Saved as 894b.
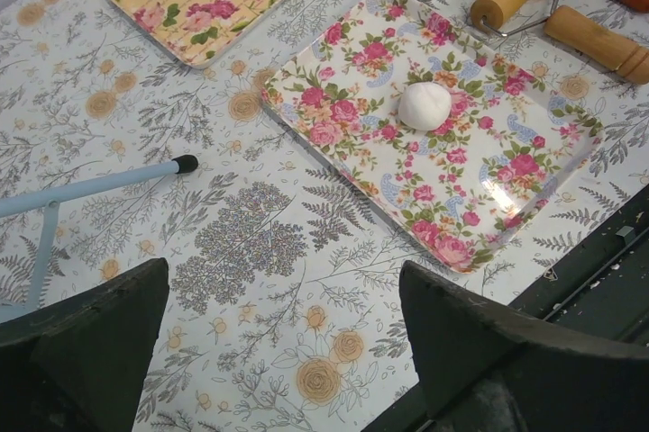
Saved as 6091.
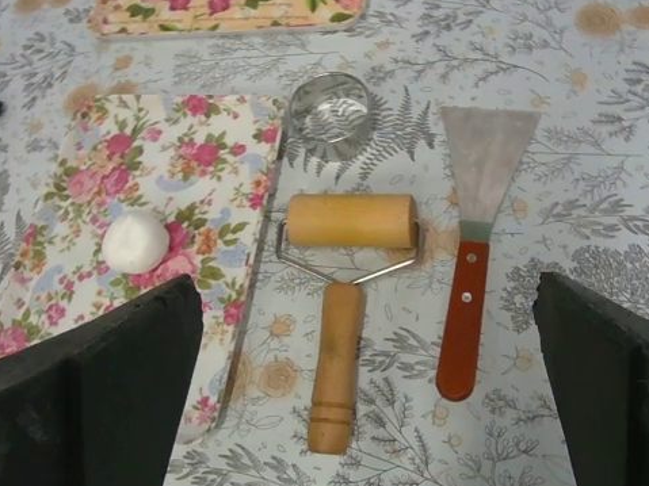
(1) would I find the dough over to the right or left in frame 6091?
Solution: left
